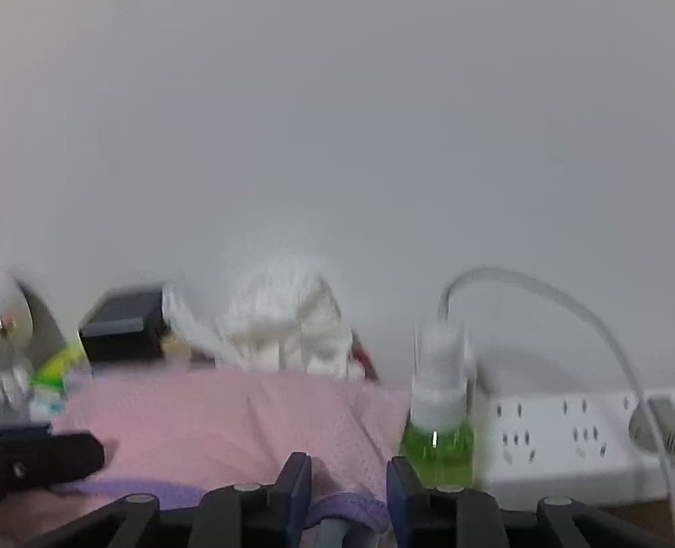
Question: At what distance from the camera does the white power strip at column 604, row 437 appear, in mm? Format: JSON
Answer: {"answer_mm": 235}

Question: Distance from camera: which is greater, the surface at column 77, row 282 or the green spray bottle at column 439, row 424? Format: JSON
Answer: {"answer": "surface at column 77, row 282"}

Question: Which of the surface at column 30, row 162 and the surface at column 643, row 149 is at the front, depth-wise? Format: JSON
Answer: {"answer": "surface at column 643, row 149"}

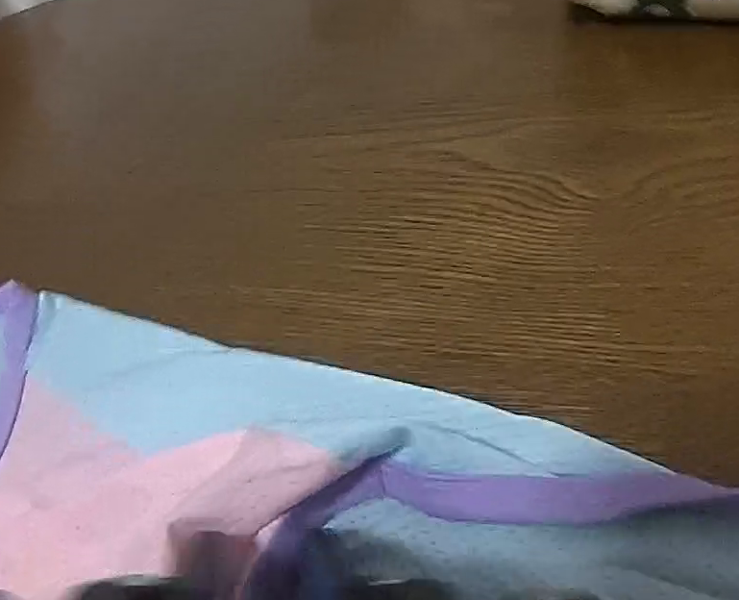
Question: At what distance from the camera does the table at column 459, row 158 appear, in mm? Format: JSON
Answer: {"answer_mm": 268}

Question: Distance from camera: which is greater, the surface at column 727, row 300 or the surface at column 271, row 96? Format: JSON
Answer: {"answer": "surface at column 271, row 96"}

Question: Which of the garment at column 94, row 494 and the surface at column 117, row 20 is at the front, depth-wise? Format: JSON
Answer: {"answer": "garment at column 94, row 494"}

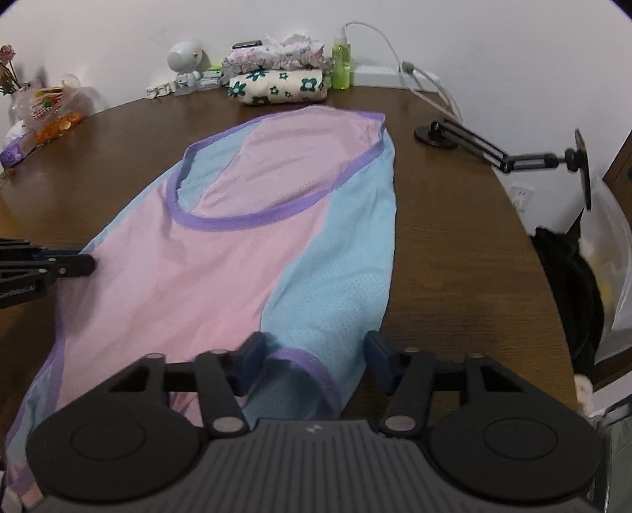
Question: At what distance from the camera does the green bottle at column 342, row 63 appear, in mm? Format: JSON
Answer: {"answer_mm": 418}

Question: Distance from camera: which is greater, the surface at column 533, row 80 or the surface at column 361, row 295? Format: JSON
Answer: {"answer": "surface at column 533, row 80"}

Question: Which of the surface at column 299, row 395 and the surface at column 266, row 218 is at the front, depth-wise? Format: JSON
Answer: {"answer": "surface at column 299, row 395"}

